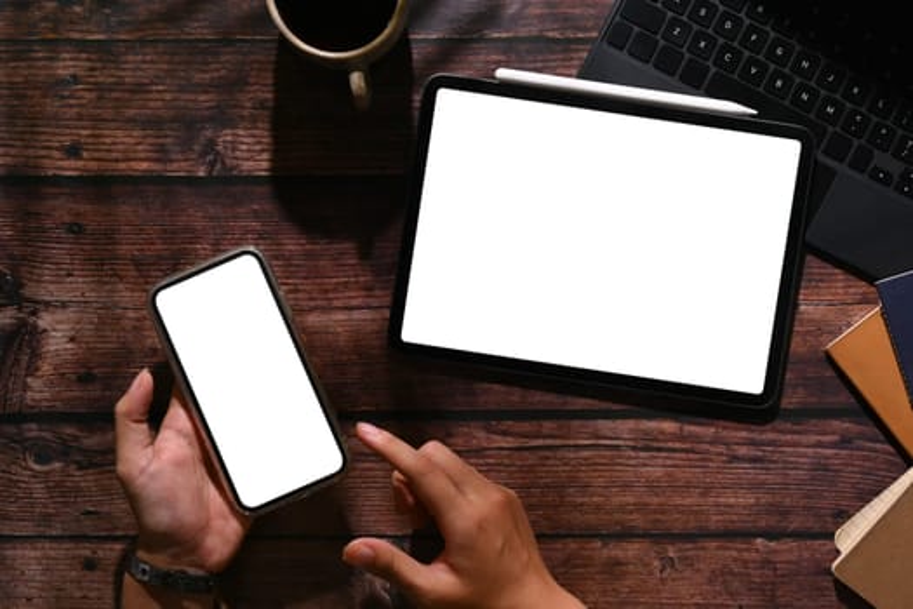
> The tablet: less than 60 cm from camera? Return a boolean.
false
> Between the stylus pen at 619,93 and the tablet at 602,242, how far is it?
distance from the tablet at 602,242 to the stylus pen at 619,93 is roughly 9.2 cm
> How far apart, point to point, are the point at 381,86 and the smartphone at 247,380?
Measured point to point, the point at 381,86 and the smartphone at 247,380 are 20.4 cm apart.
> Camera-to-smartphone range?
From where the picture was taken, the smartphone is about 88.0 cm away.
